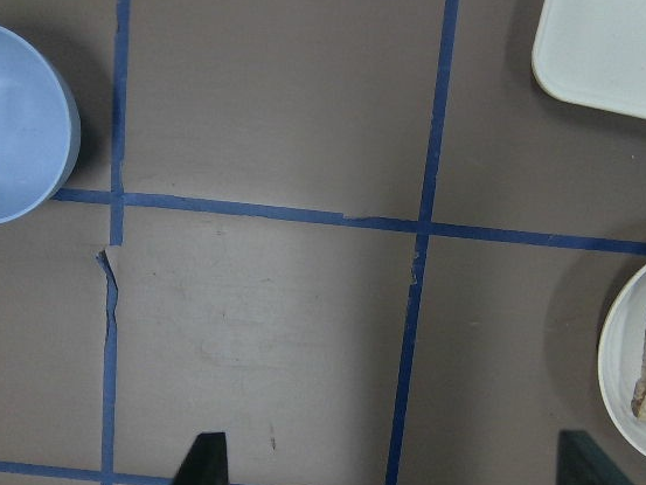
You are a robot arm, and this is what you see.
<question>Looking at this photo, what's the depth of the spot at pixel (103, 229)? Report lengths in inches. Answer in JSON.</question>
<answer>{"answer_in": 16.9}</answer>
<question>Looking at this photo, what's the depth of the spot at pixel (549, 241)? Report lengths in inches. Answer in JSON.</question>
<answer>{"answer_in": 16.6}</answer>
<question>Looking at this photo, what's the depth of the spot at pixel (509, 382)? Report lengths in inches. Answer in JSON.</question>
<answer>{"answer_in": 17.3}</answer>
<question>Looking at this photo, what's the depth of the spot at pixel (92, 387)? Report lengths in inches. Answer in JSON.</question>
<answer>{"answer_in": 17.7}</answer>
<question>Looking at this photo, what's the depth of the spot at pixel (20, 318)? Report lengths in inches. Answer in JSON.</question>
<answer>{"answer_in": 17.4}</answer>
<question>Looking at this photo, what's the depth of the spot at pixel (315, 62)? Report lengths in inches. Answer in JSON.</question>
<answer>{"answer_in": 16.0}</answer>
